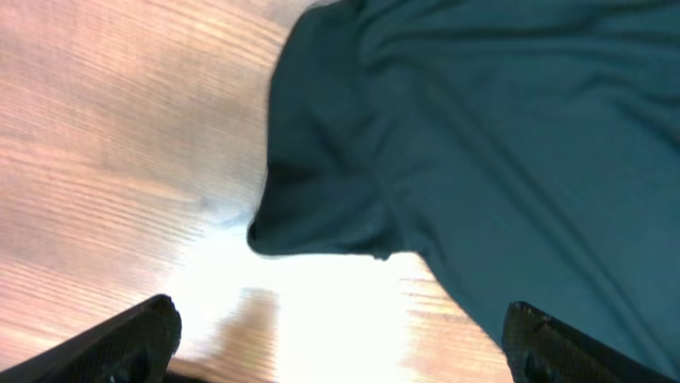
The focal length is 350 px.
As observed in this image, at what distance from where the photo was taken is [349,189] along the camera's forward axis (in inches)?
12.37

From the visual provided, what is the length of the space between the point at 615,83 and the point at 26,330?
603 mm

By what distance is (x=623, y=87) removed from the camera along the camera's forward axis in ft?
0.977

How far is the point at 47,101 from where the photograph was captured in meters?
0.278

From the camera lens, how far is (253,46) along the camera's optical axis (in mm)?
274

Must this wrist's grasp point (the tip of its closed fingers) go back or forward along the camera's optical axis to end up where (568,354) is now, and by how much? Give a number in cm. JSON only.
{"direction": "back", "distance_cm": 2.6}

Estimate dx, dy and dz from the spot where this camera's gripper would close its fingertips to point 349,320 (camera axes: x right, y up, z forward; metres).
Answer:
(0.009, -0.099, 0.263)

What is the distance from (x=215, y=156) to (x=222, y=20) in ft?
0.358

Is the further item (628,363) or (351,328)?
(351,328)

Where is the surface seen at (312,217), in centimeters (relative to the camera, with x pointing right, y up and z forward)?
(-2.7, -2.3, 32.0)

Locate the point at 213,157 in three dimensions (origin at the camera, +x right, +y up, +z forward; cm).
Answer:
(-11.2, 3.0, 29.9)

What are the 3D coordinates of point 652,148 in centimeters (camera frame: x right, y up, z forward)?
(28.9, 4.1, 31.7)

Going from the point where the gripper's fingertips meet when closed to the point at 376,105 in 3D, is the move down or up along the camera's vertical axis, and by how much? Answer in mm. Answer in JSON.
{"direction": "up", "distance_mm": 107}

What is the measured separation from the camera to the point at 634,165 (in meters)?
0.322

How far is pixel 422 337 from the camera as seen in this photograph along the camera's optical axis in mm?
370

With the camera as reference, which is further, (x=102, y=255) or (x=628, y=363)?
(x=102, y=255)

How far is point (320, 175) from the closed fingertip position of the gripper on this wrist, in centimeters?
22.0

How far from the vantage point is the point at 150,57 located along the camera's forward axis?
10.72 inches

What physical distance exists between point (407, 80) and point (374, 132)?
5.1 centimetres

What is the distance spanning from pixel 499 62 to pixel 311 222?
214mm

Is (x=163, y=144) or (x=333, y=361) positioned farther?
(x=333, y=361)

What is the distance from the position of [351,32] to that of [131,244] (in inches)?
10.76

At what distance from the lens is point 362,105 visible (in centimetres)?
29.2

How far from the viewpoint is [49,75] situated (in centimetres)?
27.2

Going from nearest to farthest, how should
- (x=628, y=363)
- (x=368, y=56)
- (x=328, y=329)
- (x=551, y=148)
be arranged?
(x=628, y=363), (x=368, y=56), (x=551, y=148), (x=328, y=329)

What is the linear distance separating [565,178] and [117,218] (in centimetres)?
41.8

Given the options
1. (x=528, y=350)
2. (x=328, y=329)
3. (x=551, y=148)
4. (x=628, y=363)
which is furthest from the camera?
(x=328, y=329)
